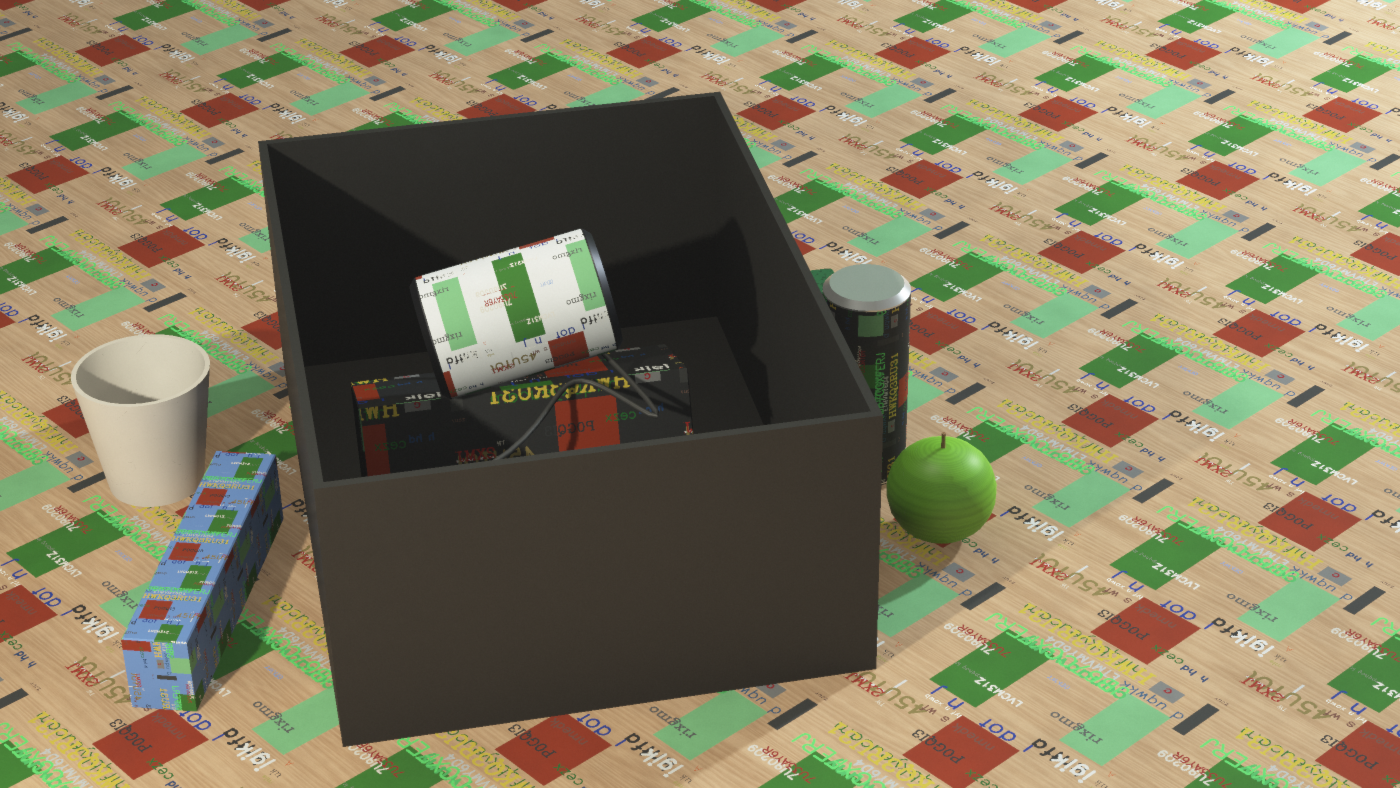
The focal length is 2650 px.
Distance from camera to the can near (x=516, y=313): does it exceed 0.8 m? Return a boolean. True
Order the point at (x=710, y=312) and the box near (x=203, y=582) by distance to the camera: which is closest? The box near (x=203, y=582).
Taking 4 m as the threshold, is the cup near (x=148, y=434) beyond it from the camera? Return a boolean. False
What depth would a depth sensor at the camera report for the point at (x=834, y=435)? 1.40 m.
